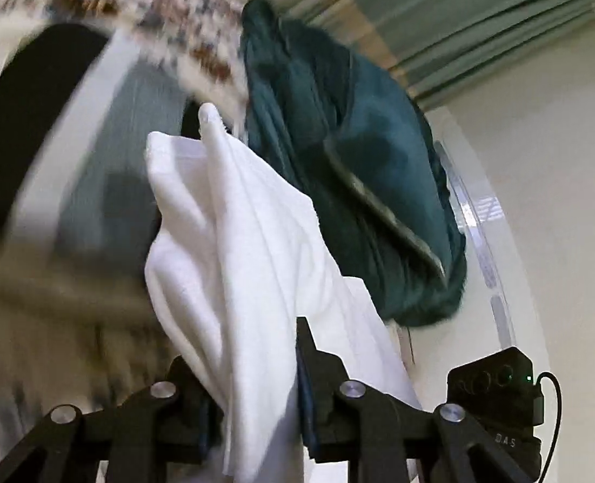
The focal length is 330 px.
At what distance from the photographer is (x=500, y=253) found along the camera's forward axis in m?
1.03

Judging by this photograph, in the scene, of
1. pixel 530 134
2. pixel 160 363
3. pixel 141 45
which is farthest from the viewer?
pixel 530 134

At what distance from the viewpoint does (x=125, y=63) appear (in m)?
0.23

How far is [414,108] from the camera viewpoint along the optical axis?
101.8 centimetres

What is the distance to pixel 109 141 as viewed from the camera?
21.5cm

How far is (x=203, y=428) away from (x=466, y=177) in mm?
1398

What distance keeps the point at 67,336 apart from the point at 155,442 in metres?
0.27

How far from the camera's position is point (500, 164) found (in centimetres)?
116.7

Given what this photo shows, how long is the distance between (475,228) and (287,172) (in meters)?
0.87

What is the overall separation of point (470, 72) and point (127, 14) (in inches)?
59.79

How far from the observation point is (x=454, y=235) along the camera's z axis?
3.138 ft

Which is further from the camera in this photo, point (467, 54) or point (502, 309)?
point (467, 54)

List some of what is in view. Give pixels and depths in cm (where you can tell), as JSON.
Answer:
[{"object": "white garment", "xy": [229, 223]}, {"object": "dark green garment", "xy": [359, 175], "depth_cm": 56.3}]

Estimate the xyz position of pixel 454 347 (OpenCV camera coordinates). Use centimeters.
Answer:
(51.9, 34.2, 96.1)

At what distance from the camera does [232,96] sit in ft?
2.11

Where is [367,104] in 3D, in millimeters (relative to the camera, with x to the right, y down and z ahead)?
(163, -305, 693)

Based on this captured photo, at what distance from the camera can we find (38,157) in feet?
0.58

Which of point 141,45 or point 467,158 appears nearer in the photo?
point 141,45
